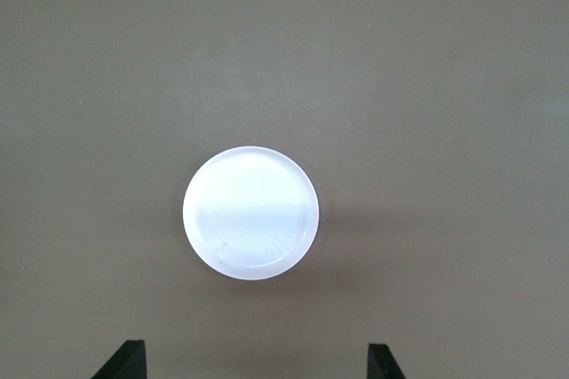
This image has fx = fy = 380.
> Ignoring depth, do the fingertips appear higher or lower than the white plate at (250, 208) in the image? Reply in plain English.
In the image, the fingertips appear lower than the white plate at (250, 208).
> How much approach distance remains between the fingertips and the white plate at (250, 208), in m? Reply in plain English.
Measured along the approach axis, the fingertips are short of the white plate at (250, 208) by 0.369 m.
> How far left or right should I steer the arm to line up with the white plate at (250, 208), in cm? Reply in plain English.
Measured left/right from the fingertips, the white plate at (250, 208) sits 3.3 cm to the left.
